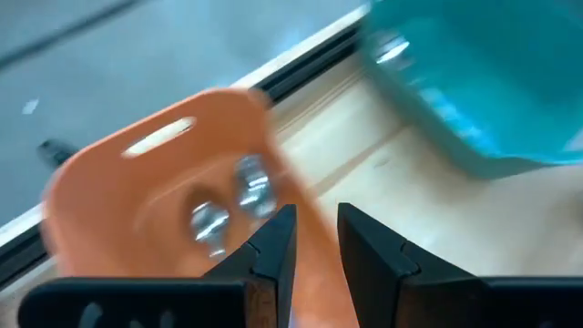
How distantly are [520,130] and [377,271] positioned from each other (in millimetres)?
309

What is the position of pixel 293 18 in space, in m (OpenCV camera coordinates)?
(0.001, -0.619, 1.229)

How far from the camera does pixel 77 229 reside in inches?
6.76

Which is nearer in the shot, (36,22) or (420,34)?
(420,34)

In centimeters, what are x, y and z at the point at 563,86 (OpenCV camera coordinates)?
(25.0, -7.5, 27.0)

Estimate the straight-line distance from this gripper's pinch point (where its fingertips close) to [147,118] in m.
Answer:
0.143

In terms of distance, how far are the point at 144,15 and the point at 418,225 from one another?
1355 mm

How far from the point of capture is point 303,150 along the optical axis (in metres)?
0.273

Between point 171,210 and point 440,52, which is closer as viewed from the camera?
point 171,210

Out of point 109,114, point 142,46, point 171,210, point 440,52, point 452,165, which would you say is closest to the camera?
point 171,210

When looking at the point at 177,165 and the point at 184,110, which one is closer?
the point at 184,110

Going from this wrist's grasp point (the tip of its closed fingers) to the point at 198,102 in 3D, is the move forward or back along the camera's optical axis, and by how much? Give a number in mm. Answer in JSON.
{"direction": "forward", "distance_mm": 91}

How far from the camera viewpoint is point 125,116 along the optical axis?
3.375 ft

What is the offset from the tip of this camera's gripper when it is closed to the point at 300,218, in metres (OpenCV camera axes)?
(-0.005, 0.023, 0.131)

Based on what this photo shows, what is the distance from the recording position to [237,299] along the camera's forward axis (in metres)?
0.035

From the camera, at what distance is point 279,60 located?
0.296 metres

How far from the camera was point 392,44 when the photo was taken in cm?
29.3

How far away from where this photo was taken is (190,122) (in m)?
0.220

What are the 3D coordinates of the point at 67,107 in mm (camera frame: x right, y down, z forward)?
(-796, -210, 1030)

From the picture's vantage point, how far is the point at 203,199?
0.808 ft

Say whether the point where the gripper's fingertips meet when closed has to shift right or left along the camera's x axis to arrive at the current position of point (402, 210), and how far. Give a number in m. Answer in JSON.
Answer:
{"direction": "right", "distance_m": 0.085}

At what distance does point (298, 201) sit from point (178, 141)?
0.325ft

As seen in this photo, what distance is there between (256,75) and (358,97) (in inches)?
4.09

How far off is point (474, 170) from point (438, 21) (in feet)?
0.589

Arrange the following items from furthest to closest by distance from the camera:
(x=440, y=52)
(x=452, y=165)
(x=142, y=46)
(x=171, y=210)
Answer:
(x=142, y=46) → (x=440, y=52) → (x=452, y=165) → (x=171, y=210)

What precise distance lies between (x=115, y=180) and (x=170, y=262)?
7.6cm

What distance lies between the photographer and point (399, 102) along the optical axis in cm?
28.0
